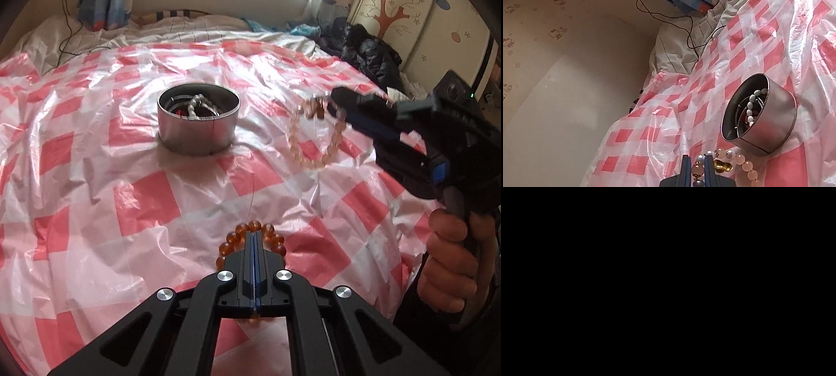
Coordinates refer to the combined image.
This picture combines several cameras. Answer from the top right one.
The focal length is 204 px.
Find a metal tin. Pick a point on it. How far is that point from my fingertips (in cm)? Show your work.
Where the fingertips would meet: pixel (699, 168), depth: about 12.9 cm
Metal tin: pixel (776, 122), depth: about 21.7 cm
Ahead = object depth - fingertip depth = 21.7 - 12.9 = 8.8 cm
Right of the fingertips: about 8.7 cm
Down from the fingertips: about -2.5 cm
Straight-line distance = sqrt(ahead^2 + right^2 + down^2) = sqrt(8.8^2 + 8.7^2 + (-2.5)^2) = 12.6 cm
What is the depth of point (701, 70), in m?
0.723
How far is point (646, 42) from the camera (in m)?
1.293
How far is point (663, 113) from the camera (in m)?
0.670
